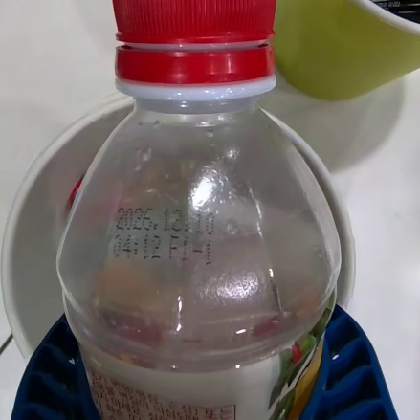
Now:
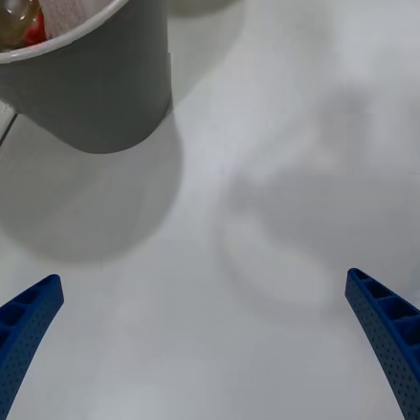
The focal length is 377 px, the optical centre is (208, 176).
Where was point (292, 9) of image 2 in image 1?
[402, 196]
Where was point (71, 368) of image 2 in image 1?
out of view
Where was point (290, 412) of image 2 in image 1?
out of view
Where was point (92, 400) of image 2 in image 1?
out of view
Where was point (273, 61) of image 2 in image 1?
[364, 251]
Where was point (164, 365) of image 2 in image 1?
out of view
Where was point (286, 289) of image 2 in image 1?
out of view
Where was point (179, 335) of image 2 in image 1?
out of view
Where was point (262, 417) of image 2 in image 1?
out of view
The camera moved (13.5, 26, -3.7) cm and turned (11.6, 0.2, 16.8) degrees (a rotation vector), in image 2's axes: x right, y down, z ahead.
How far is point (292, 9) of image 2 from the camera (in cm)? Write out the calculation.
Same point in image 1: (402, 196)
Lens distortion: small
Corrected for the turn = (402, 196) rotated by (-11.6, -0.2, -16.8) degrees = (412, 215)
Shift in y = 215 - 9 = 206 px
Pixels from centre = 215 - 176 = 39 px
Depth = (focal length * move down - pixels from centre * move ahead) / shift = (377 * 26 - 39 * (-3.7)) / 206 = (9802 - (-144.3)) / 206 = 9946.3 / 206 = 48.3 cm
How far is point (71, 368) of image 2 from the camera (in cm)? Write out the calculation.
Same point in image 1: out of view, so can't triangulate
Depth ~ 37.3 cm
